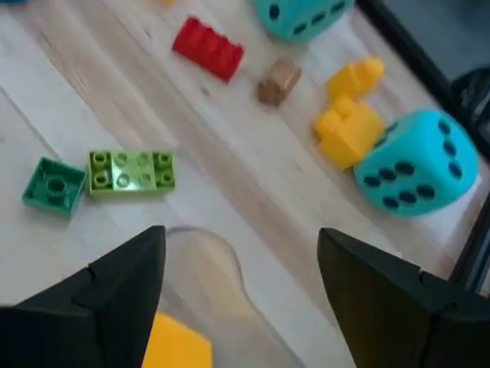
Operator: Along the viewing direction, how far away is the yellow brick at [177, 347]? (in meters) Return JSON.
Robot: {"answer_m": 0.210}
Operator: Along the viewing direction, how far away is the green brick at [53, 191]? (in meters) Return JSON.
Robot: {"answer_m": 0.227}
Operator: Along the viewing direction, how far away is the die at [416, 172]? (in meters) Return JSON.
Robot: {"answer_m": 0.301}
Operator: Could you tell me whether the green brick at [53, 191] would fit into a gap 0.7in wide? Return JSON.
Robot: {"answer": false}
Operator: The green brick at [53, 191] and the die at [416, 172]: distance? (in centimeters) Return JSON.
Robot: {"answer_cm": 30.2}
